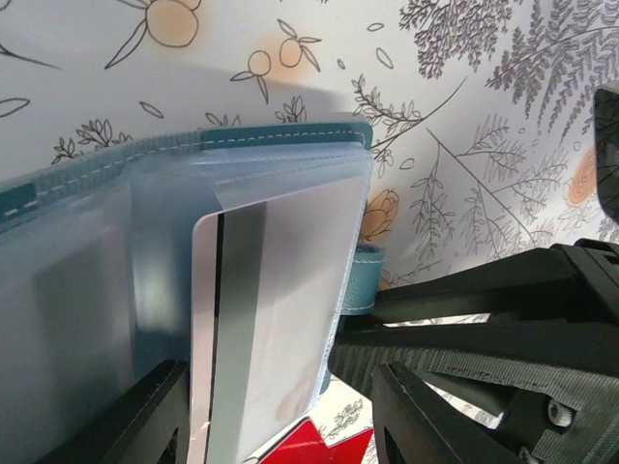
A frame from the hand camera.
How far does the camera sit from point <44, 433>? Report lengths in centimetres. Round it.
8 cm.
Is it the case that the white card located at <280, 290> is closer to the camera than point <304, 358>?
Yes.
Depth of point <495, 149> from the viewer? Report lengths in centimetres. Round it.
18 cm.
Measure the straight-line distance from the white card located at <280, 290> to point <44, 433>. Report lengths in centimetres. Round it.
6 cm.
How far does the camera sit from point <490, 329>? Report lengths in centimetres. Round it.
12 cm.
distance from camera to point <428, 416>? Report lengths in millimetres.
69 mm.
